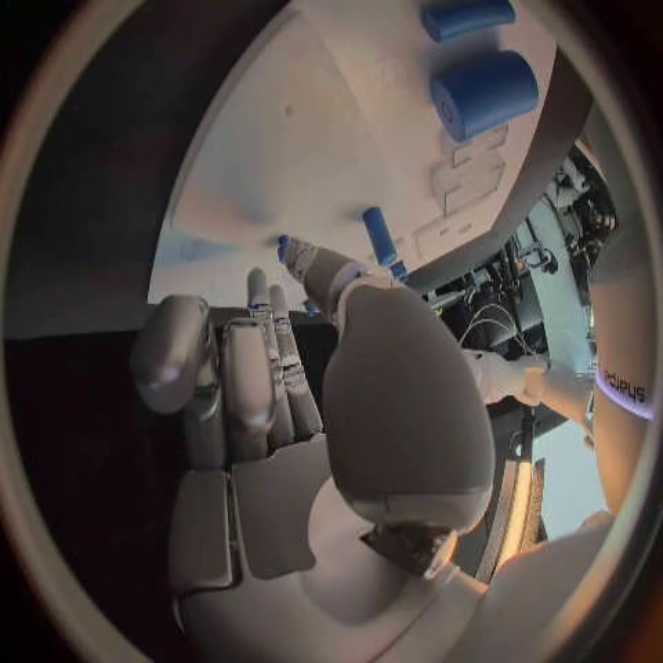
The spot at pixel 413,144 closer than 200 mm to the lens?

Yes.

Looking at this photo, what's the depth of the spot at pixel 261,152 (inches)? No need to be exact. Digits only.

3

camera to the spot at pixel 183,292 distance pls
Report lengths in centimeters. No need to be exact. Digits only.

15

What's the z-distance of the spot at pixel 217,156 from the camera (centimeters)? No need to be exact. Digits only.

7

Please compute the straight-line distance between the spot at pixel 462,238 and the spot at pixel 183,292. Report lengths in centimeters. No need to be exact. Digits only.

41

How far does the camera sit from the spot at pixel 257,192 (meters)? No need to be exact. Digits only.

0.10

